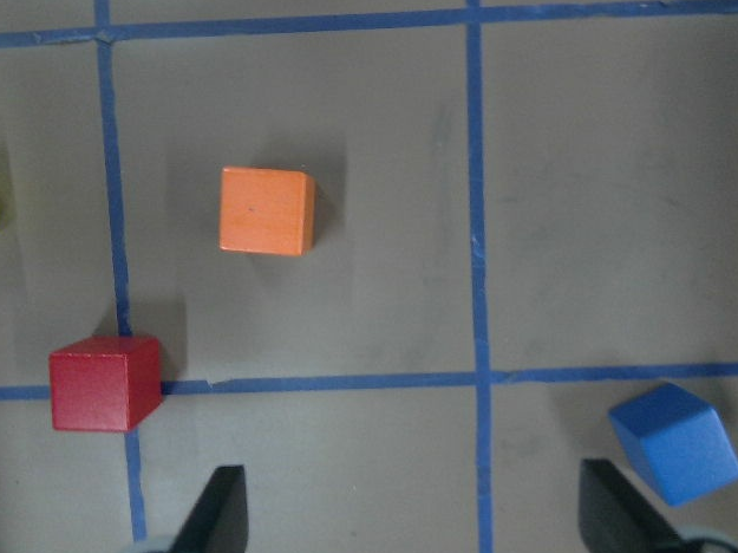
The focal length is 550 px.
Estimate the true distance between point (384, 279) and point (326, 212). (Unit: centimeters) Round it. About 6 centimeters
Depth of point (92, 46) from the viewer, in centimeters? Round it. About 36 centimeters
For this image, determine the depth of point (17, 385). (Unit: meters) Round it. About 0.38 meters
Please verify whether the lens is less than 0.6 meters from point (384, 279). Yes
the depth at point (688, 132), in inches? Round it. About 14 inches
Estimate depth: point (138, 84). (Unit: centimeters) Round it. About 36 centimeters
